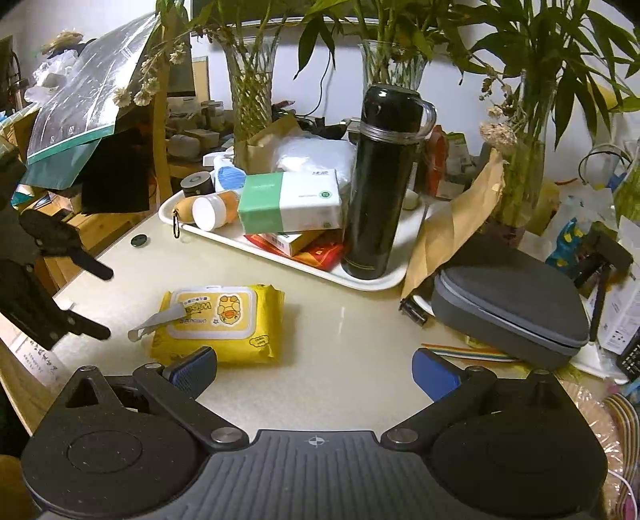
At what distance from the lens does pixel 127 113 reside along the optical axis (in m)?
0.52

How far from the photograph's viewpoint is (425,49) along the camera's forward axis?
24.5cm

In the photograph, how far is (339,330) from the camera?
34.4 cm

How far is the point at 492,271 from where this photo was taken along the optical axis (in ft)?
0.99

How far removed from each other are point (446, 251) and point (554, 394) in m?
0.27

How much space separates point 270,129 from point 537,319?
1.733ft

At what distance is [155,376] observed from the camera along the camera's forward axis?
81mm

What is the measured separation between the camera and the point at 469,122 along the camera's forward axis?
733 millimetres

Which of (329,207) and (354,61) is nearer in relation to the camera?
(329,207)

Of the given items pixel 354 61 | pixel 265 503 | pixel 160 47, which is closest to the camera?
pixel 265 503

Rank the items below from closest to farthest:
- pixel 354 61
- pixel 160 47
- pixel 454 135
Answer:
pixel 160 47 < pixel 454 135 < pixel 354 61

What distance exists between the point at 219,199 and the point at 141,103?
7.36 inches

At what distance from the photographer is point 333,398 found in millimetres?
284

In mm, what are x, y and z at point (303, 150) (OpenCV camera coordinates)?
(-20, -224, 494)

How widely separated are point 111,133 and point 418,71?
1.920 ft

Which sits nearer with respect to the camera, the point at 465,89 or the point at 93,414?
the point at 93,414

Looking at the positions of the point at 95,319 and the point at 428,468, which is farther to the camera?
the point at 95,319

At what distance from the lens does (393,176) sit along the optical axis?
0.977 feet

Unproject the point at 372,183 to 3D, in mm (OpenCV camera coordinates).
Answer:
(62, -104, 311)

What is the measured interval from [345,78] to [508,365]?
97.3 centimetres

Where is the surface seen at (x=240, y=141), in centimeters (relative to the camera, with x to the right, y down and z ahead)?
(-14.5, -26.6, 53.0)

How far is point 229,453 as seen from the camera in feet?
0.17

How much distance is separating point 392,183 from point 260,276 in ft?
0.68
